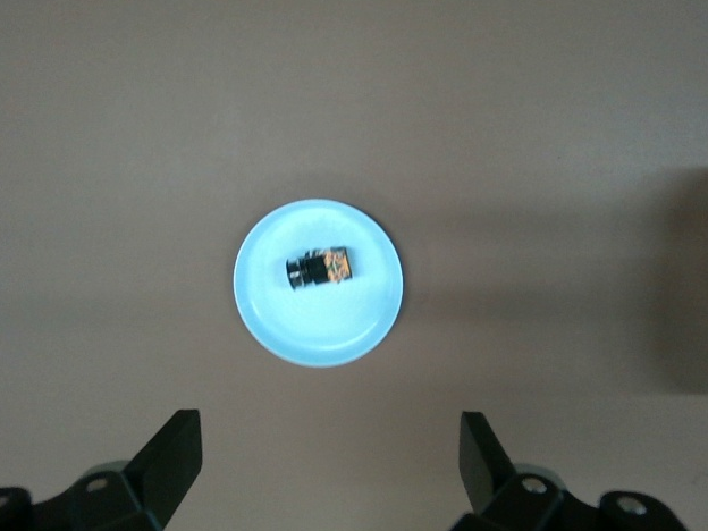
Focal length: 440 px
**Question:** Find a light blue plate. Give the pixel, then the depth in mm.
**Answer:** x=322, y=326, 506 millimeters

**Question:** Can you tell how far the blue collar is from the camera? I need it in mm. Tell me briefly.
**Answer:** This image doesn't seem to have a blue collar in it.

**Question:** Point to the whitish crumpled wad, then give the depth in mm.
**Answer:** I can't tell, because I don't see any whitish crumpled wad.

